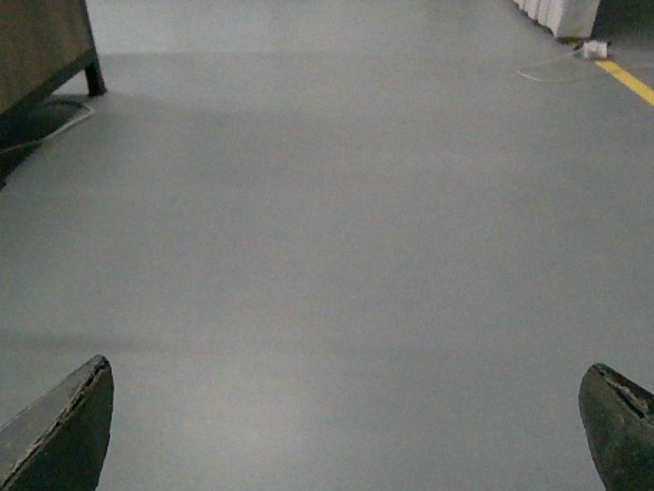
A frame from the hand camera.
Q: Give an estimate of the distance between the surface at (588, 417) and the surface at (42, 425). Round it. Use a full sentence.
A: Measured point to point, the surface at (588, 417) and the surface at (42, 425) are 9 cm apart.
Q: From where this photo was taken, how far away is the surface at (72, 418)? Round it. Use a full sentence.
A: The distance from the camera to the surface at (72, 418) is 8 cm.
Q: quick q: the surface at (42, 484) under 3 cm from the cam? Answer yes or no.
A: no
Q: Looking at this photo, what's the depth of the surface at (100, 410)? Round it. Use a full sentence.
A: Looking through the camera, the surface at (100, 410) is about 9 cm away.
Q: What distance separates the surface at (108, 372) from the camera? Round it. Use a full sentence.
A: The camera sees the surface at (108, 372) at a depth of 9 cm.
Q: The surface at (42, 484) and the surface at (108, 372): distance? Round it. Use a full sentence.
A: A string stretched from the surface at (42, 484) to the surface at (108, 372) would measure 2 cm.
